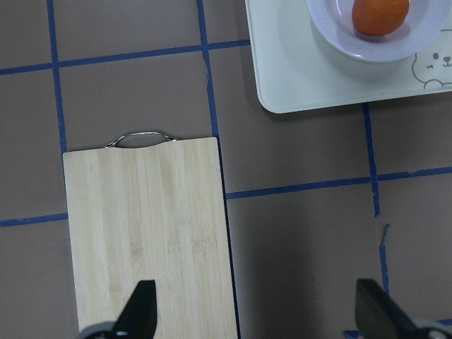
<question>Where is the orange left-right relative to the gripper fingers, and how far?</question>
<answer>right 0.188 m</answer>
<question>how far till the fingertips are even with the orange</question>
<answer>0.321 m</answer>
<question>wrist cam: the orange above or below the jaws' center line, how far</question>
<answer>up 0.235 m</answer>
